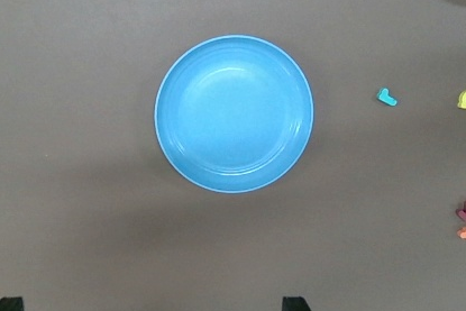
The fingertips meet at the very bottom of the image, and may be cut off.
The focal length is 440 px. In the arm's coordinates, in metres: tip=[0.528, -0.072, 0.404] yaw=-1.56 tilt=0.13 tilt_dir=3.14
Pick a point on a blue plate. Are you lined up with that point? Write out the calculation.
Blue plate: at (235, 102)
Where the gripper would land: (174, 122)
Gap right in the picture ≈ 0.078 m
Gap up in the picture ≈ 0.022 m
Picture right, in the arm's axes = (cos(yaw), sin(yaw)) = (cos(-1.56), sin(-1.56)) = (0.011, -1.000)
Picture up, in the arm's axes = (-sin(yaw), cos(yaw)) = (1.000, 0.011)
Move = gap right · picture right + gap up · picture up = 0.078 · (0.011, -1.000) + 0.022 · (1.000, 0.011) = (0.023, -0.078) m
Goal = tip + move = (0.528, -0.072) + (0.023, -0.078) = (0.551, -0.150) m
Distance to move = √(0.023² + (-0.078)²) = 0.081 m
Lined up (within 0.02 m)? 0.081 ≥ 0.02, so no
